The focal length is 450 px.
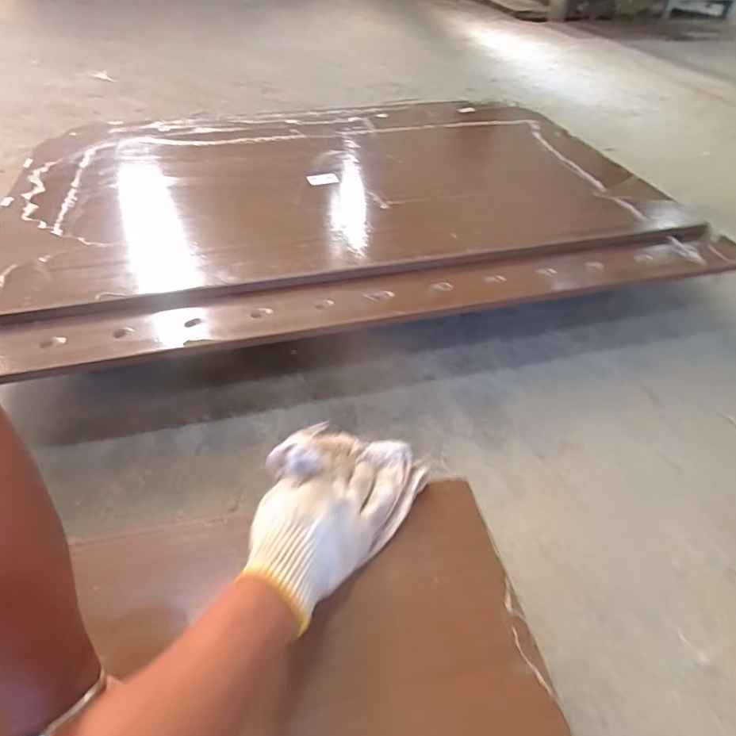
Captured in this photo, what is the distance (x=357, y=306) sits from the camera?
0.712 meters

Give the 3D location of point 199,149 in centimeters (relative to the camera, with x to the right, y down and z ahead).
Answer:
(-40.2, -52.2, 104.2)

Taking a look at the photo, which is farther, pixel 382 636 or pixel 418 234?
pixel 418 234

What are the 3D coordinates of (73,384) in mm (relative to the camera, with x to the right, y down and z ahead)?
(-493, 26, 738)

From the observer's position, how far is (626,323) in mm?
913

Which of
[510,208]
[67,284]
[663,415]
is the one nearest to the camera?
[67,284]

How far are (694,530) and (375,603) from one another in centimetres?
47.9

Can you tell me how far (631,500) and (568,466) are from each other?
0.088 metres

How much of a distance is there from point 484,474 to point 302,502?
35.5 cm

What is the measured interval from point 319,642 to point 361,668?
4.1 centimetres

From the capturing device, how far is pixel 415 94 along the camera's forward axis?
1861 mm

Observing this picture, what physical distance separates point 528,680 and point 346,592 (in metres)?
0.166

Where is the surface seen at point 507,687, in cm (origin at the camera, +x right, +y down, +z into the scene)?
(11.5, 26.4, 39.5)

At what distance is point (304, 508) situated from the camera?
0.406 m

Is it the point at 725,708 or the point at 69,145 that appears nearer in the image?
the point at 725,708

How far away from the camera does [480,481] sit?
67.5 centimetres

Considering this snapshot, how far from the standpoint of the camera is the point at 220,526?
470mm

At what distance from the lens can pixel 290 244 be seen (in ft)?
2.583

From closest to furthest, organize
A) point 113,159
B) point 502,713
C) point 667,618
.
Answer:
point 502,713 → point 667,618 → point 113,159

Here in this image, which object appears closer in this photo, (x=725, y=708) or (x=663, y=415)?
(x=725, y=708)

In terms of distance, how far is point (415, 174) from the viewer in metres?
0.998

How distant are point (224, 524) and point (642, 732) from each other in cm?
47.3

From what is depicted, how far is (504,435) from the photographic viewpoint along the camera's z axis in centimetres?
72.5
